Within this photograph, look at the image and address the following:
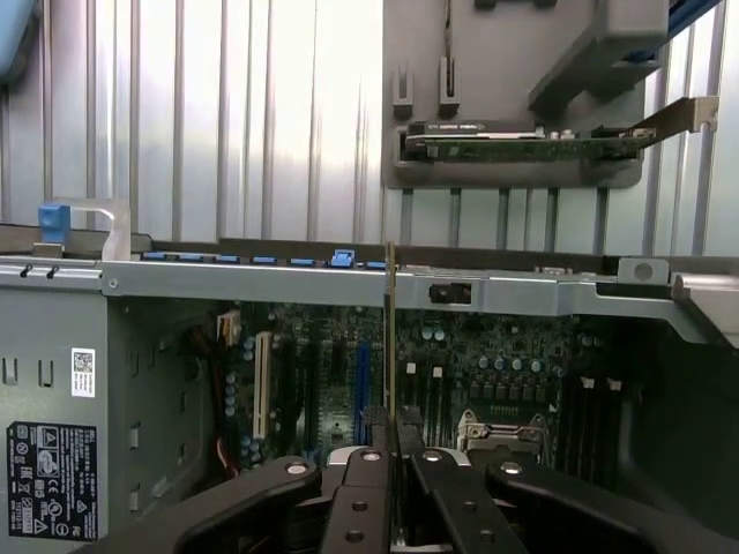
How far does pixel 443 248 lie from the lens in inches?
14.40

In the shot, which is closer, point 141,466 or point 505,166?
point 141,466

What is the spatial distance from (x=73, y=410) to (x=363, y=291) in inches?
6.56

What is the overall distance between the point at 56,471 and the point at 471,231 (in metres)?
0.320

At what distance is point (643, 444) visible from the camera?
0.335 m

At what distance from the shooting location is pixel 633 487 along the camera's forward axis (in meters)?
0.340

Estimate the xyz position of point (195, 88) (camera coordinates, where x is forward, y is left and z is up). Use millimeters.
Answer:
(381, 146, 164)

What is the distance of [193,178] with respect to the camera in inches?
15.17

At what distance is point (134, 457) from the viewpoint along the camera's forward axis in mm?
265

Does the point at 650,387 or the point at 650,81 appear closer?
the point at 650,387

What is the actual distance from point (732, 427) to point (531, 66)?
0.920ft

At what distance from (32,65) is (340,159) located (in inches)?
10.93

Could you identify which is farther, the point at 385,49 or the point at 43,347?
the point at 385,49

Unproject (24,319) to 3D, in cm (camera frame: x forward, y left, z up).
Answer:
(23.3, 17.8, -1.9)

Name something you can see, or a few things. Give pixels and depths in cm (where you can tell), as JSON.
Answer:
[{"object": "ram", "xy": [392, 328]}, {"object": "expansion card", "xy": [531, 143], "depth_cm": 29.4}]

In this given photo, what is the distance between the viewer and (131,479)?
26.2cm

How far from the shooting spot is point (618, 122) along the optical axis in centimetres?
35.2

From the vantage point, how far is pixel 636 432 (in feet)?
1.136
